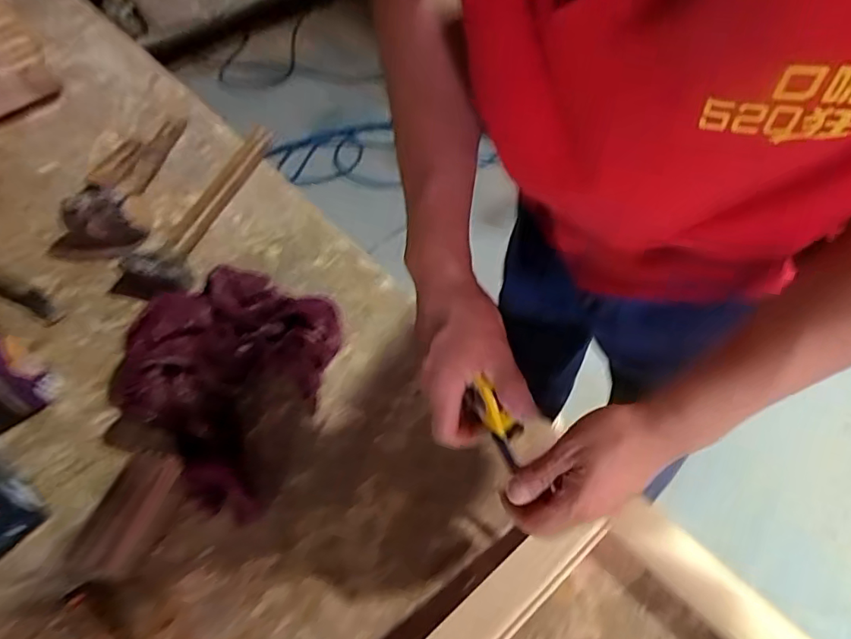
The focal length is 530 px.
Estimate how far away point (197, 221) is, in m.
0.87
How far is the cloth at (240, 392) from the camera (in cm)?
67.7
